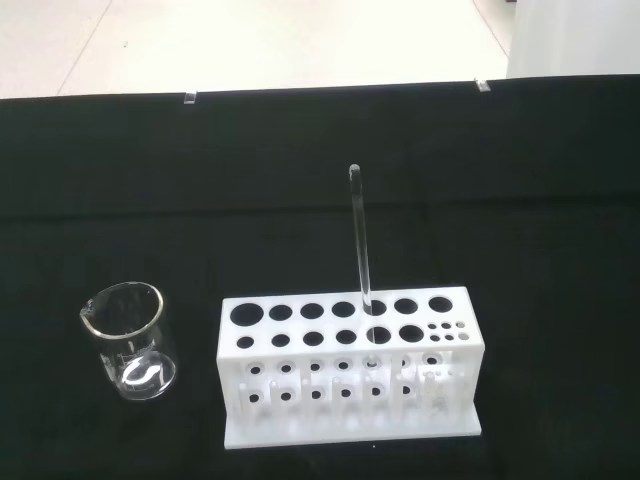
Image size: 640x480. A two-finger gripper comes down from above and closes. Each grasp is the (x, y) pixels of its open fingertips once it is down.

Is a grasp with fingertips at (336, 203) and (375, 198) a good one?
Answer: Yes

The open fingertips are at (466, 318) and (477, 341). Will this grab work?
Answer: No

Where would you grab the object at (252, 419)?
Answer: [[347, 189], [350, 212]]

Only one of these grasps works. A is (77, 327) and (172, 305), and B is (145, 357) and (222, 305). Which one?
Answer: A

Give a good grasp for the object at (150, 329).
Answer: [[77, 346], [177, 311]]

